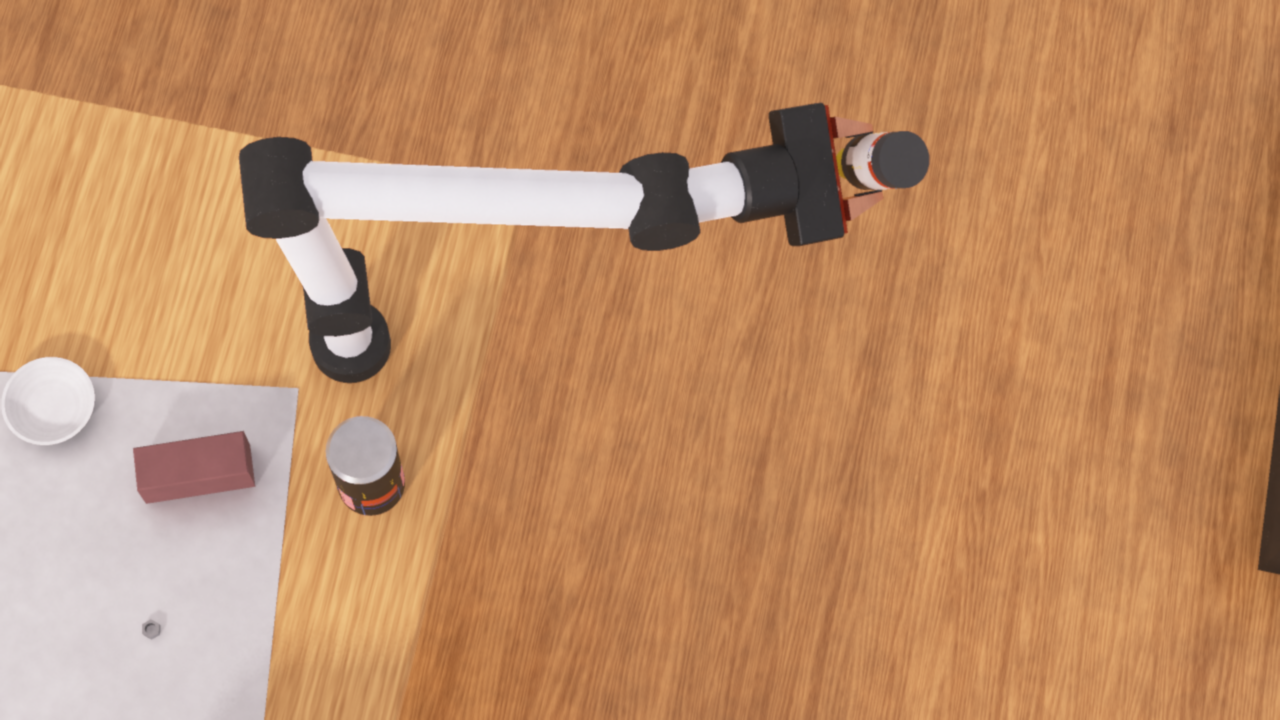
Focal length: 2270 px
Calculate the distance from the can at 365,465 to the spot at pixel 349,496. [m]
0.06m
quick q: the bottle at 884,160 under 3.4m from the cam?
yes
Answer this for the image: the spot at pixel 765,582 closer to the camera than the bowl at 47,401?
no
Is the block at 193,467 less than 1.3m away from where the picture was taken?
no
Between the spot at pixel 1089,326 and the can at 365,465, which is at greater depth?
the spot at pixel 1089,326
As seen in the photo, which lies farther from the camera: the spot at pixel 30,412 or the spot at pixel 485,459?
the spot at pixel 485,459
